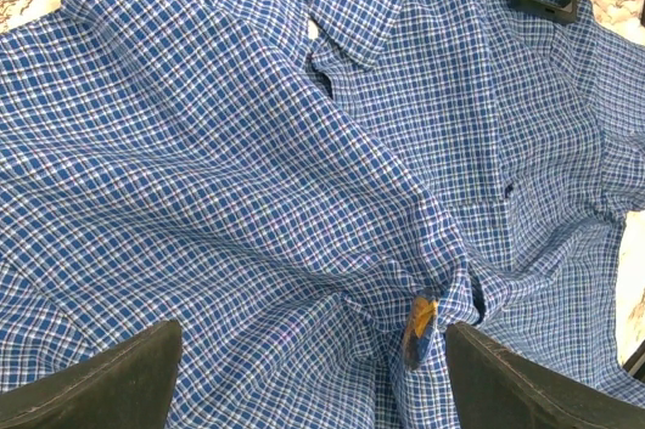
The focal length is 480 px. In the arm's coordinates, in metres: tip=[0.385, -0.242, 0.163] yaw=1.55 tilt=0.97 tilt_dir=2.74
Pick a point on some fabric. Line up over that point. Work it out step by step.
Fabric: pixel (160, 156)
Spot straight below the gripper: (215, 306)
Offset right in the picture ≈ -0.028 m
Offset up in the picture ≈ 0.078 m
Picture right, in the arm's axes = (cos(yaw), sin(yaw)) = (cos(1.55), sin(1.55)) = (0.021, 1.000)
Picture up, in the arm's axes = (-sin(yaw), cos(yaw)) = (-1.000, 0.021)
Move = offset right × picture right + offset up × picture up = -0.028 × (0.021, 1.000) + 0.078 × (-1.000, 0.021) = (-0.079, -0.026) m
Target = tip + move = (0.385, -0.242) + (-0.079, -0.026) = (0.306, -0.268) m
Length of the move = √((-0.079)² + (-0.026)²) = 0.083 m
Lined up already (within 0.02 m)? 0.083 ≥ 0.02, so no
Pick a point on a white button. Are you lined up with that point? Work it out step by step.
White button: pixel (313, 32)
Spot straight below the gripper: (215, 306)
Offset right in the picture ≈ 0.060 m
Offset up in the picture ≈ 0.162 m
Picture right, in the arm's axes = (cos(yaw), sin(yaw)) = (cos(1.55), sin(1.55)) = (0.021, 1.000)
Picture up, in the arm's axes = (-sin(yaw), cos(yaw)) = (-1.000, 0.021)
Move = offset right × picture right + offset up × picture up = 0.060 × (0.021, 1.000) + 0.162 × (-1.000, 0.021) = (-0.161, 0.063) m
Target = tip + move = (0.385, -0.242) + (-0.161, 0.063) = (0.224, -0.179) m
Length of the move = √((-0.161)² + 0.063²) = 0.173 m
Lined up (within 0.02 m)? 0.173 ≥ 0.02, so no
